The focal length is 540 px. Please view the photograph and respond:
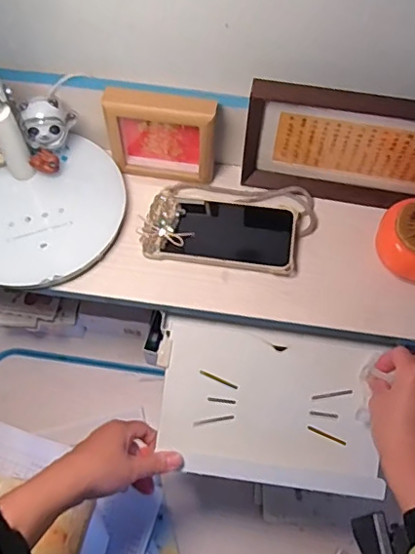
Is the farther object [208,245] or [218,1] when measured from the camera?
[208,245]

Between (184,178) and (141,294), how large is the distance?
0.15 m

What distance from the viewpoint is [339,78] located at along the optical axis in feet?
1.93

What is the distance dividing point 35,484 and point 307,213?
0.39 meters

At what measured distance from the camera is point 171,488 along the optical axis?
71.1cm

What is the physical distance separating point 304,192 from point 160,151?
0.18 metres

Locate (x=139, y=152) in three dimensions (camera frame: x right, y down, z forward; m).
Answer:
(-0.082, -0.151, 0.654)

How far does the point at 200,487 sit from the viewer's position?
2.334 feet

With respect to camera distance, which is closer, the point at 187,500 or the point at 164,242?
the point at 164,242

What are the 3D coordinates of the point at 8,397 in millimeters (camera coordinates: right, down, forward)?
(-278, 167, 768)

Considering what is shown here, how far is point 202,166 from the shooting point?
2.011 ft

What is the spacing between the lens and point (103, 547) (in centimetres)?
62.4

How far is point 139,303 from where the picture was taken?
1.940ft

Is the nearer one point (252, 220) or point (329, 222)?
point (329, 222)

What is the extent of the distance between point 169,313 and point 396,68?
35.8cm

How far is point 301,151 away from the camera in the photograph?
60.1 cm

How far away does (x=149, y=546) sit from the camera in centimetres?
64.9

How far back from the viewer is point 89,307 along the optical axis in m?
0.75

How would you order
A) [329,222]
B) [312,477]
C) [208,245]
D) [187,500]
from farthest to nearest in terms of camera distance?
[208,245], [187,500], [329,222], [312,477]

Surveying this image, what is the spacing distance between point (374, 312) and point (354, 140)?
0.18 metres

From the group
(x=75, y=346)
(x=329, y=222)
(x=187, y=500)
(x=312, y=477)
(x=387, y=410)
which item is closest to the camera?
(x=387, y=410)

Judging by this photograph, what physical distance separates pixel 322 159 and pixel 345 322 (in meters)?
0.18

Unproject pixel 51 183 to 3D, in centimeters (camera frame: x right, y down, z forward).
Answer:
(-18.2, -10.9, 63.1)
